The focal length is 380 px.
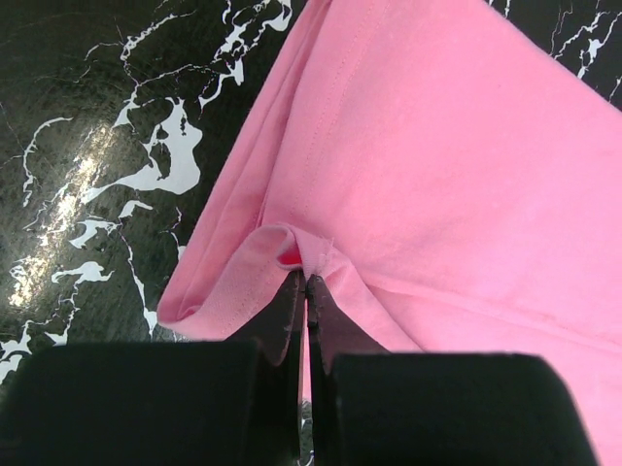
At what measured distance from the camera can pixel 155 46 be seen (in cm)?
14.9

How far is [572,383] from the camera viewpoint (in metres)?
0.271

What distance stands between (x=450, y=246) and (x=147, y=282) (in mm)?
155

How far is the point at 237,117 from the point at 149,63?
0.040 metres

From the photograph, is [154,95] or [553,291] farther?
[553,291]

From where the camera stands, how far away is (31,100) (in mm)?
142

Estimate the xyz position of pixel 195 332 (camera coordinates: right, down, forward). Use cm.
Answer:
(-5.3, 4.4, 17.2)

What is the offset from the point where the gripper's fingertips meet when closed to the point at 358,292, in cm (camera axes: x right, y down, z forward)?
(2.4, 0.8, 3.8)

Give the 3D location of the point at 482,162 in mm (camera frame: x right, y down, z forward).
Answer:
(91, -39, 201)

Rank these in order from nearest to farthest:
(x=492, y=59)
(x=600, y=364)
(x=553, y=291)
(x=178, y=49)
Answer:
1. (x=178, y=49)
2. (x=492, y=59)
3. (x=553, y=291)
4. (x=600, y=364)

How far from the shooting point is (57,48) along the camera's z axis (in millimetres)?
141

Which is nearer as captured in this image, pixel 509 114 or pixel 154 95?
pixel 154 95

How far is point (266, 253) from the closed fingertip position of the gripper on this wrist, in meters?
0.028

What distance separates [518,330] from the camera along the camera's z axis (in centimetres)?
23.9

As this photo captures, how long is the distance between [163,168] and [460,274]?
16.3 centimetres

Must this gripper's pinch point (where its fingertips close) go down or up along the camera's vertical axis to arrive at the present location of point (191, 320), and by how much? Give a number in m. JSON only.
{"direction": "down", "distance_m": 0.019}

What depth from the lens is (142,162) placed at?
159 millimetres

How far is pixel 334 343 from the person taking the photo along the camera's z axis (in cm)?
8.1

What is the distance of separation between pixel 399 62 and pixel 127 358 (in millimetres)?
176

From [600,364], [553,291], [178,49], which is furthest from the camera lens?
[600,364]

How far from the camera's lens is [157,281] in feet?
0.567

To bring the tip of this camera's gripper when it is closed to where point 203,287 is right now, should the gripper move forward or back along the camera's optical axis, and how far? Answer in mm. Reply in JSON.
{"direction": "forward", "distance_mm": 21}

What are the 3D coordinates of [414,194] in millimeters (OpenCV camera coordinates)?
(52, -21, 193)

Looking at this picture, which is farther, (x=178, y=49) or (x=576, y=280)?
(x=576, y=280)

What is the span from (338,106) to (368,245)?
2.69 inches

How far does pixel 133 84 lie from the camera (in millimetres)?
151

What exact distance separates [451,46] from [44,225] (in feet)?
0.649
